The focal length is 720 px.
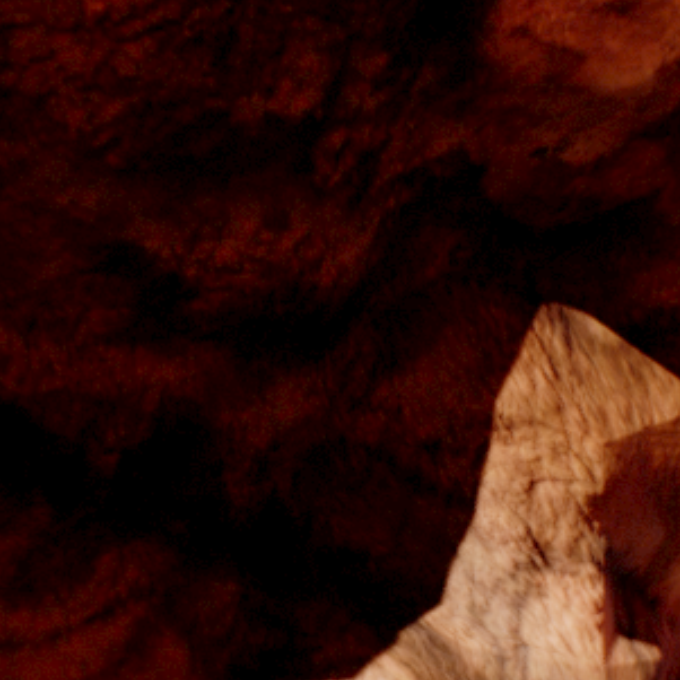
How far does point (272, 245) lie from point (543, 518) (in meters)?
1.99

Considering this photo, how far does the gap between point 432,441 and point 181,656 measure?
1.78 m

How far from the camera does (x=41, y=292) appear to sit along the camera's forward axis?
10.5ft

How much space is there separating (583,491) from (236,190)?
7.75 ft

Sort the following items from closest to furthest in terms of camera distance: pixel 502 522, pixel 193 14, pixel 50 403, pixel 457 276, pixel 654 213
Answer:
pixel 50 403
pixel 193 14
pixel 502 522
pixel 457 276
pixel 654 213

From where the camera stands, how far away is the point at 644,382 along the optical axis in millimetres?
4338

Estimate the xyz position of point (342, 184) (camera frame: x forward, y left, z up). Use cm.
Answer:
(387, 0, 76)

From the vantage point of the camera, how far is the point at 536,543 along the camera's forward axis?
12.1ft

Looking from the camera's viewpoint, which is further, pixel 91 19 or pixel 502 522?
pixel 502 522

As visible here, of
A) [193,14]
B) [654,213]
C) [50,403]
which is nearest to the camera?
[50,403]

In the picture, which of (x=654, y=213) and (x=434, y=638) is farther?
(x=654, y=213)

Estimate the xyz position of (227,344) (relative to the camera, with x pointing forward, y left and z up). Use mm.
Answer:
(3603, 566, -46)

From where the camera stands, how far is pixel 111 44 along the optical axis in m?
3.28

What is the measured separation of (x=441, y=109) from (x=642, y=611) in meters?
3.20

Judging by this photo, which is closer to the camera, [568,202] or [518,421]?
[518,421]

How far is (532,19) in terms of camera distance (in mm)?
3911

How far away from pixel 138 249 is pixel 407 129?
1541 mm

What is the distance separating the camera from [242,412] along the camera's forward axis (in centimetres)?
363

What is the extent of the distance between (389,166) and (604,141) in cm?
120

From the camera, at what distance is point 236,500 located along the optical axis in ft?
11.1

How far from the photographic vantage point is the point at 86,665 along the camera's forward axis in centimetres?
246

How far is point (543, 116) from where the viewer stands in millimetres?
4116

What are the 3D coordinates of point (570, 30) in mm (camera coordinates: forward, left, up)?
(3922, -1133, 1489)
